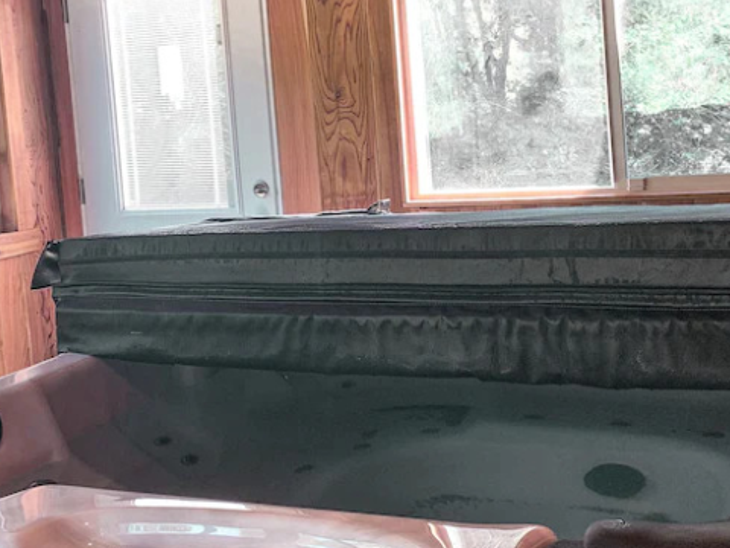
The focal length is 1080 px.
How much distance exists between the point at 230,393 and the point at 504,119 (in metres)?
1.73

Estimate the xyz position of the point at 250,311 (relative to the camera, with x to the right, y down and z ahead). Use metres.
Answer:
(-0.18, 0.06, 1.74)

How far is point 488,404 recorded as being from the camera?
1.63 meters

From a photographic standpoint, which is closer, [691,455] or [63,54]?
[691,455]

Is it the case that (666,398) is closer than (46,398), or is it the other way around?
(666,398)

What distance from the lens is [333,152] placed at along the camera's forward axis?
3.51 m

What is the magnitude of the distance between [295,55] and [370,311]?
2.04 m

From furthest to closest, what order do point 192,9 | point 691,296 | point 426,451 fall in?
point 192,9 → point 426,451 → point 691,296

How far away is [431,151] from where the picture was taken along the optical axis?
3.43 m

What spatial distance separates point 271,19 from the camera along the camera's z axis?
3.54 meters

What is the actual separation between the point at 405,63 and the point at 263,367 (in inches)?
73.2

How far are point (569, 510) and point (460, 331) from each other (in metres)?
0.30

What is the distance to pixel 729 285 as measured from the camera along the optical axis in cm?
141

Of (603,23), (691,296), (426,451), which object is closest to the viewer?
(691,296)

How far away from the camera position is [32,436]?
68.5 inches

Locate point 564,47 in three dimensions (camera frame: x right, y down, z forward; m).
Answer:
(0.59, -0.67, 3.15)

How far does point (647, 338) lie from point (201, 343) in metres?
0.73

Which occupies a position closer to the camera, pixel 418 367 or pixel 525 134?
pixel 418 367

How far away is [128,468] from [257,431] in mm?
229

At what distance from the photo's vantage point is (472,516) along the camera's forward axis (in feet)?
5.48

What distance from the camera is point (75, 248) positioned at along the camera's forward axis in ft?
6.25

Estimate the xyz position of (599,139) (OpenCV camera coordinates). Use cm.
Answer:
(69, -40, 316)

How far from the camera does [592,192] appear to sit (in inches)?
125
